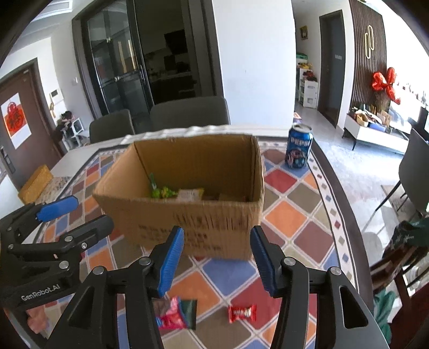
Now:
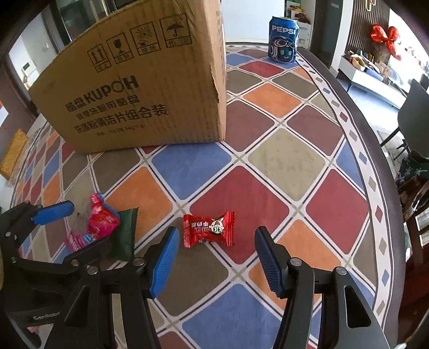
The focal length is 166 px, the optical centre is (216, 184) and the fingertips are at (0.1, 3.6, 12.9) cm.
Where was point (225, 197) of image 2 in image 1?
[252, 295]
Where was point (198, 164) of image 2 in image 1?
[235, 274]
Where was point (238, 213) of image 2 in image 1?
[258, 304]
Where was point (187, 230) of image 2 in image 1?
[230, 315]
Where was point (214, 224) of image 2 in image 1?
[246, 311]
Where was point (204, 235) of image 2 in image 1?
[240, 316]
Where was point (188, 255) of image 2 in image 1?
[229, 326]
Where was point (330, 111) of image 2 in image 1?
[327, 223]
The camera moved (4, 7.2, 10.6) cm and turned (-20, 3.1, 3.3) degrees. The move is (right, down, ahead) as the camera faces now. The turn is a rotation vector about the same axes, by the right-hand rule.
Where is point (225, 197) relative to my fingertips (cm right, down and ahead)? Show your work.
In image 1: (252, 295)
Lens distortion: too large to triangulate
Depth ≈ 14.5 cm
Right of the camera = (x - centre x) * depth / focal length = (225 - 216) * 14.5 / 166 = 0.8 cm
Down from the camera = (y - centre y) * depth / focal length = (197 - 184) * 14.5 / 166 = 1.1 cm
Offset = (right, down, depth) - fingertips = (0.8, 1.1, 14.5) - (0.1, 3.6, 12.9) = (0.7, -2.5, 1.6) cm
Is that point where the fingertips would close? no
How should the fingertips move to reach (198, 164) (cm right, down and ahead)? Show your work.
In image 1: (235, 274)
Lens distortion: too large to triangulate
Depth ≈ 16.4 cm
Right of the camera = (x - centre x) * depth / focal length = (198 - 216) * 16.4 / 166 = -1.8 cm
Down from the camera = (y - centre y) * depth / focal length = (164 - 184) * 16.4 / 166 = -2.0 cm
Offset = (right, down, depth) - fingertips = (-1.8, -2.0, 16.4) - (0.1, 3.6, 12.9) = (-1.9, -5.6, 3.5) cm
Is that point where the fingertips would close? no
